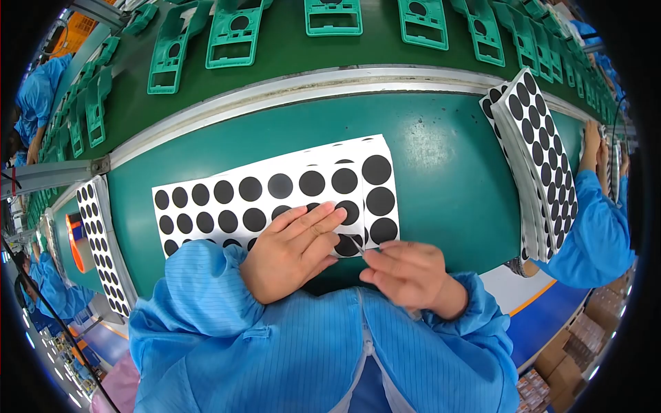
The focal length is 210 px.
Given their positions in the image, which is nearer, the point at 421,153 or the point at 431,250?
the point at 431,250

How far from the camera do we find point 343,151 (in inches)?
9.52

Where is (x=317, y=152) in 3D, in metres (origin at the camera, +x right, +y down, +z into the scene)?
(-0.005, -0.060, 0.246)

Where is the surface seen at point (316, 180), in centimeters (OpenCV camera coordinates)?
(-0.5, -2.6, 24.3)

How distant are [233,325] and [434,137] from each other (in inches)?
13.02

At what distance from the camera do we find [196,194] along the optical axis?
247 millimetres

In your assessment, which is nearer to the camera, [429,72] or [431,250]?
[431,250]

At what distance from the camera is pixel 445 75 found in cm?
23.2

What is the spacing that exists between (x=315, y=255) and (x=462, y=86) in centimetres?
32.0

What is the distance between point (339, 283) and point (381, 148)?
0.169m

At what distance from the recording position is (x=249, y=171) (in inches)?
9.63

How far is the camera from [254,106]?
243 millimetres

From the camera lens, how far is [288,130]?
0.250 meters

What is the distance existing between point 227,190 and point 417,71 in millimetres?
305

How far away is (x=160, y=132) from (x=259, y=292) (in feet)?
0.945

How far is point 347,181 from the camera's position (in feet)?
0.789

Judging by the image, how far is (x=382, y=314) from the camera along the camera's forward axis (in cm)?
19.0

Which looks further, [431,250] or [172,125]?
[172,125]

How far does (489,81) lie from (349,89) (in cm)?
26.4

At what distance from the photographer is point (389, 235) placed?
25.1cm

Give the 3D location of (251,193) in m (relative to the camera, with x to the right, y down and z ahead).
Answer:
(-0.083, -0.012, 0.245)
